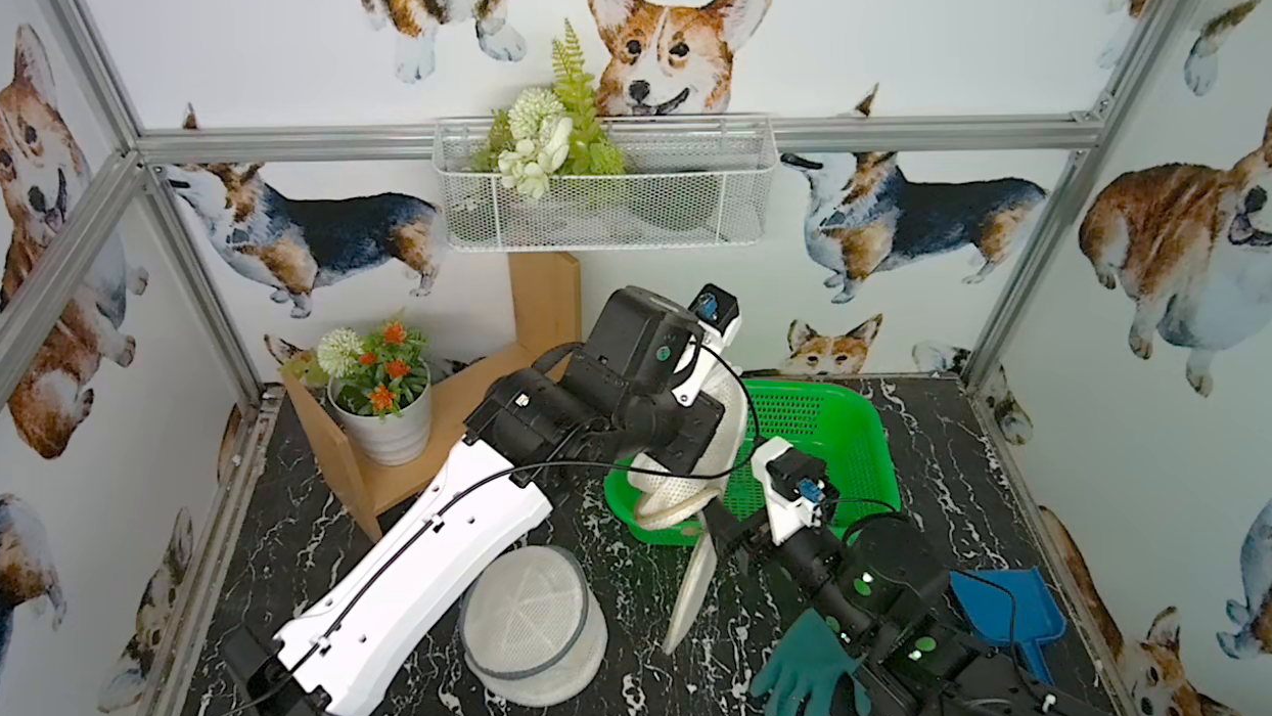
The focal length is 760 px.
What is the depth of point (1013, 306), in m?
1.141
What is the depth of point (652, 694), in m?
0.912
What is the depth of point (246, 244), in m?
1.068
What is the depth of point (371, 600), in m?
0.456
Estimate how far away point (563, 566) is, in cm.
88.5
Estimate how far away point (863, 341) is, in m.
1.237
